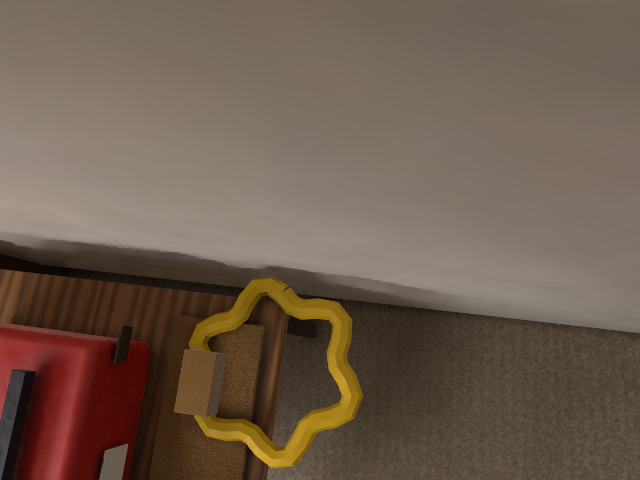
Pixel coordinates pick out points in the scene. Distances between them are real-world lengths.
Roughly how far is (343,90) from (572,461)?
222.6 centimetres

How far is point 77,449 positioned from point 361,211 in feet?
3.319

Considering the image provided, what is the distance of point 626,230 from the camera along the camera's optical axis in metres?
0.783

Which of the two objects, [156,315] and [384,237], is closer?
[384,237]

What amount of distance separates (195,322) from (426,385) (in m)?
1.115

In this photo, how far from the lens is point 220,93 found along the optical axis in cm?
50.8

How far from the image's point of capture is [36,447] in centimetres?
137.2

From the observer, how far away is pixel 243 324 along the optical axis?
1672mm

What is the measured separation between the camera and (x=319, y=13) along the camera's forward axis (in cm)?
36.5

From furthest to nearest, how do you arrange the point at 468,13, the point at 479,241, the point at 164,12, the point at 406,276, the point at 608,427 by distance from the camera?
the point at 608,427
the point at 406,276
the point at 479,241
the point at 164,12
the point at 468,13

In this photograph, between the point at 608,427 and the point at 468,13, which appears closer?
the point at 468,13

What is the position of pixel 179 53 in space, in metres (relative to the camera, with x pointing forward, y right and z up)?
(0.443, -0.113, 0.150)

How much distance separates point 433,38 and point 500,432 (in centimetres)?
219.7

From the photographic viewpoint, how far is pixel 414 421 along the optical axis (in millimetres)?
2317

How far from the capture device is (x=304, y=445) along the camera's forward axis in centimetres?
153.7

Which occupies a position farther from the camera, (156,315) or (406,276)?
(156,315)

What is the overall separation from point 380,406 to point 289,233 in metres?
1.460

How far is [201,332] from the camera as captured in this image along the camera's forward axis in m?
1.648

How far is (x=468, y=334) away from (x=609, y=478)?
0.756 meters

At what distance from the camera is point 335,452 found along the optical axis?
234.3 centimetres

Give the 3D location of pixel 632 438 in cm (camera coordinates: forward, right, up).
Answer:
(217.4, 123.5, -78.4)

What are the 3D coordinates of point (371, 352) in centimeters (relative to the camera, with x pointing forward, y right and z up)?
(240.4, 22.5, -49.1)

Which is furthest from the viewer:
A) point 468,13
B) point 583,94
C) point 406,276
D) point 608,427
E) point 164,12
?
point 608,427
